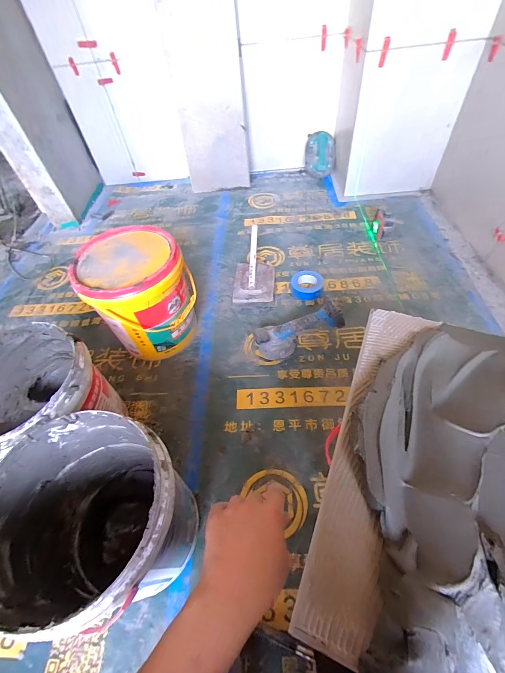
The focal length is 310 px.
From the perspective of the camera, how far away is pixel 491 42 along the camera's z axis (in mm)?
1098

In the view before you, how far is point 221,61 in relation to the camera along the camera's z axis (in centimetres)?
141.6

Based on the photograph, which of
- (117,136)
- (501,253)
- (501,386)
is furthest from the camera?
(117,136)

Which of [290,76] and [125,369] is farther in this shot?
[290,76]

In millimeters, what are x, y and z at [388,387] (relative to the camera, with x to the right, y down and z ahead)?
(230, 86, 516)

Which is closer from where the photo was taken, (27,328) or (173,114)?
(27,328)

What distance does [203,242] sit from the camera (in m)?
1.477

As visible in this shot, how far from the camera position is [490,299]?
1.117m

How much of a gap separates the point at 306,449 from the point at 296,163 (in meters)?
1.650

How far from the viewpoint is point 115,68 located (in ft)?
4.948

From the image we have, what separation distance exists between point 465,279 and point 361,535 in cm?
112.9

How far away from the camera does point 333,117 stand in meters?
1.644

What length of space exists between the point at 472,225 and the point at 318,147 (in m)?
0.921

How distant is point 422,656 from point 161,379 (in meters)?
0.877

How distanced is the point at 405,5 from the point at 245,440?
1562mm

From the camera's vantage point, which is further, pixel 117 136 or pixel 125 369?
pixel 117 136

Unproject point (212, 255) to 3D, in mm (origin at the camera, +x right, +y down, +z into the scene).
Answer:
(-182, -367, 1393)

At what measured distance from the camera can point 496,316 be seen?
3.541 feet

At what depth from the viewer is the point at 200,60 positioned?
1416 millimetres

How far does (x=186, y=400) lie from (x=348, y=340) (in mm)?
572

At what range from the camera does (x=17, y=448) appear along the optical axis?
1.742ft

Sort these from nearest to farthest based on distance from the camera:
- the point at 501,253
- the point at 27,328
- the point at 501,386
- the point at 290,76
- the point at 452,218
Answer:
the point at 501,386 < the point at 27,328 < the point at 501,253 < the point at 452,218 < the point at 290,76

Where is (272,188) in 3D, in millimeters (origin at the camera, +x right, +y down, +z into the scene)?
(113, -829, 1708)
